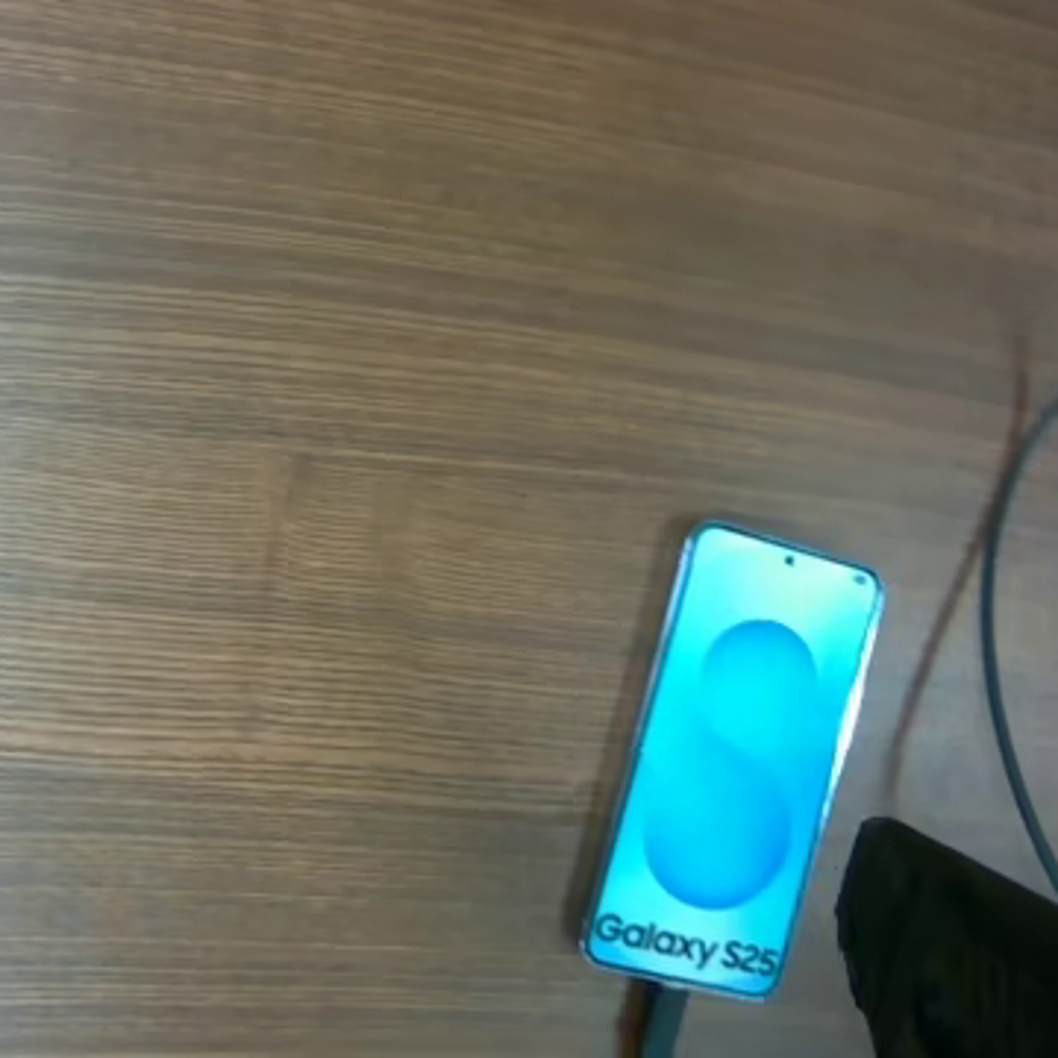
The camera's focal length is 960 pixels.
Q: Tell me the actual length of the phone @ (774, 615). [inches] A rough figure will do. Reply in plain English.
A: End to end, the phone @ (774, 615) spans about 6in.
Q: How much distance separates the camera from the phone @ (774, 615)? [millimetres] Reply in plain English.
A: The distance between the lens and the phone @ (774, 615) is 309mm.
